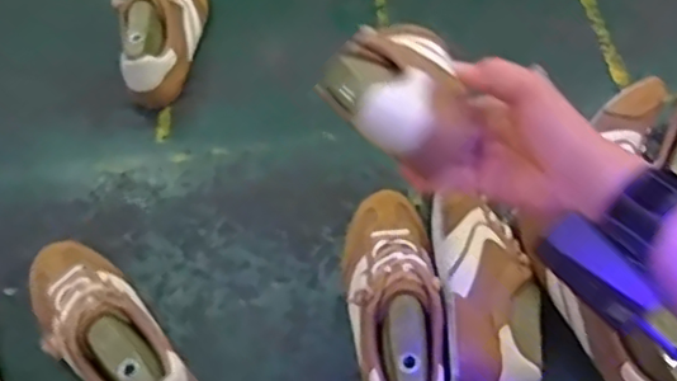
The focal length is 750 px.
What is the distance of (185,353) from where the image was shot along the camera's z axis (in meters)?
0.700

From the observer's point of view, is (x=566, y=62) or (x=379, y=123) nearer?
(x=379, y=123)

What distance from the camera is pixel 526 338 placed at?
0.624m

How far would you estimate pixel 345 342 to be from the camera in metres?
0.681

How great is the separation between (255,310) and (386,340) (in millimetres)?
163

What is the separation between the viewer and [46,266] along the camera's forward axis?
2.380 feet

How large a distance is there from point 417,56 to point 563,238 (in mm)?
192

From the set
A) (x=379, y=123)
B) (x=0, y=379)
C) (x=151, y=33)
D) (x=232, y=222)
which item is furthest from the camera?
(x=151, y=33)

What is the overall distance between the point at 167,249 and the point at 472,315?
32.4 cm

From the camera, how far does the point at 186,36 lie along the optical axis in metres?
0.913

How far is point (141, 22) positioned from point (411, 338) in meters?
0.503

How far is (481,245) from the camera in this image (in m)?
0.651

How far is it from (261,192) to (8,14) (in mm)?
487

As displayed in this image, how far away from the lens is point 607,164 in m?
0.440

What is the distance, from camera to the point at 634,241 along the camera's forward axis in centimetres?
41.2

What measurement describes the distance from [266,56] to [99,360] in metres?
0.436

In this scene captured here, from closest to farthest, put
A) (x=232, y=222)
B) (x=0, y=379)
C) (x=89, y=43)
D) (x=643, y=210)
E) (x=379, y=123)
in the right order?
(x=643, y=210)
(x=379, y=123)
(x=0, y=379)
(x=232, y=222)
(x=89, y=43)

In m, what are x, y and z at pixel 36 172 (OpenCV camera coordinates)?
(-0.335, -0.021, 0.860)

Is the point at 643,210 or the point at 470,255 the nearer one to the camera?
the point at 643,210

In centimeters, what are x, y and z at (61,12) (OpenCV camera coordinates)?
(-37.1, -24.0, 103.2)

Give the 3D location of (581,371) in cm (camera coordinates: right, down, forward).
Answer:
(20.7, 15.4, 62.4)

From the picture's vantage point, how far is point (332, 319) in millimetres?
701

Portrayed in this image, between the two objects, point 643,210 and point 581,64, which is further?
point 581,64
